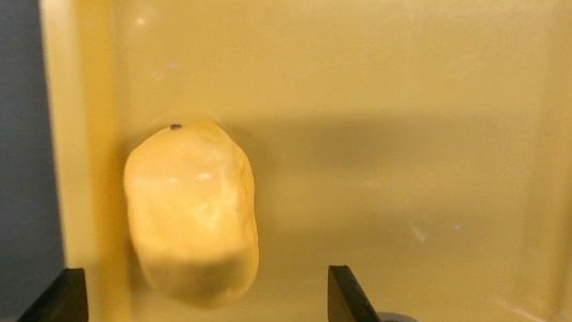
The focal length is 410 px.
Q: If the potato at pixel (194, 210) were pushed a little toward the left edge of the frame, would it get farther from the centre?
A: yes
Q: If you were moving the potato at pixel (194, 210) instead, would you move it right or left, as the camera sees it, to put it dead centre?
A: right
